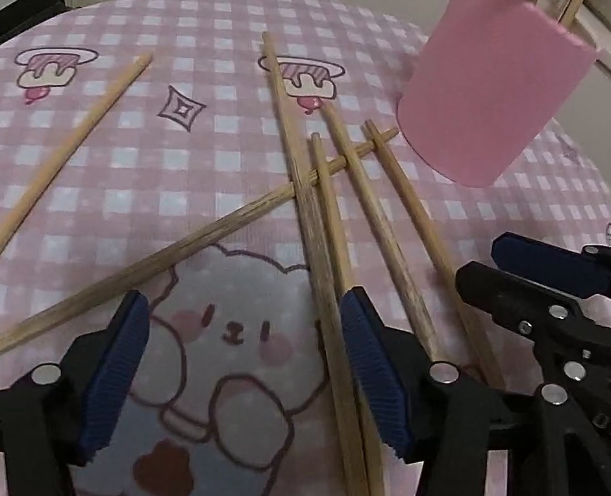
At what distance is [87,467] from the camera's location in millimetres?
107

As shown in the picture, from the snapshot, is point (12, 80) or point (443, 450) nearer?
point (443, 450)

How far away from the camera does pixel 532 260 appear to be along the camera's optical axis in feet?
0.53

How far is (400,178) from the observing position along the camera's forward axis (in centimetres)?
20.1

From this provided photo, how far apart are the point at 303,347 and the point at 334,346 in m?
0.01

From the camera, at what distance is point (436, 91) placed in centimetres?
19.3

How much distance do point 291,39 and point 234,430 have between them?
23.3 cm

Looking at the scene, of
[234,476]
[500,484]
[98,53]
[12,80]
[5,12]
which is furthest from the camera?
[5,12]

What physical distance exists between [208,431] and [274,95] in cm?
17.2

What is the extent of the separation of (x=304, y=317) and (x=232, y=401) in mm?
43

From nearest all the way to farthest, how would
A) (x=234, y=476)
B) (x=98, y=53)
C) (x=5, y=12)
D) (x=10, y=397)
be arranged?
(x=10, y=397) < (x=234, y=476) < (x=98, y=53) < (x=5, y=12)

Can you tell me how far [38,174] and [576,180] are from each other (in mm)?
358

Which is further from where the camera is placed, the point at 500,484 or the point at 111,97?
the point at 111,97

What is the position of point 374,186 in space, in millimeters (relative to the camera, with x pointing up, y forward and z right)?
(30, 199, 35)

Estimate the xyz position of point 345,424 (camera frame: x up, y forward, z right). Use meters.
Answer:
(-0.067, 0.141, 0.017)

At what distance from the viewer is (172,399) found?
0.13 metres

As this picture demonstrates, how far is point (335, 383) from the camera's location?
0.15 metres

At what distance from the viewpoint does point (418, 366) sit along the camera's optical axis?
90mm

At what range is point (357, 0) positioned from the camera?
1.351 feet

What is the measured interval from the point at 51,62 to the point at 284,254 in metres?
0.17

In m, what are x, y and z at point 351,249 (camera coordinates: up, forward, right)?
(-0.001, 0.178, 0.020)

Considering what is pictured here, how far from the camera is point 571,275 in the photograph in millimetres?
146

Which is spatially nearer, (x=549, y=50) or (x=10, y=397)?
(x=10, y=397)
